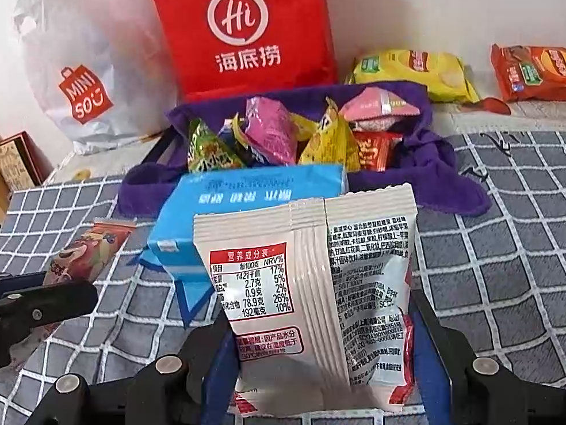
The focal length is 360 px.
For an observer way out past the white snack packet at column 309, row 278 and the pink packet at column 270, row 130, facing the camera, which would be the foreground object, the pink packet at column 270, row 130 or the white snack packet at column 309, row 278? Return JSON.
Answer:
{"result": "the pink packet"}
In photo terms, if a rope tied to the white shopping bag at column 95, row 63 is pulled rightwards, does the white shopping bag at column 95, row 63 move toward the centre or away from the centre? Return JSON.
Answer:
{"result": "toward the centre"}
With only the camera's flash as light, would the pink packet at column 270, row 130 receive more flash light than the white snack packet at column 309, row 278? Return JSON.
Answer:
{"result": "no"}
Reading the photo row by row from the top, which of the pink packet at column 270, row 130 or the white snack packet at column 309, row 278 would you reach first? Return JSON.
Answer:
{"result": "the pink packet"}
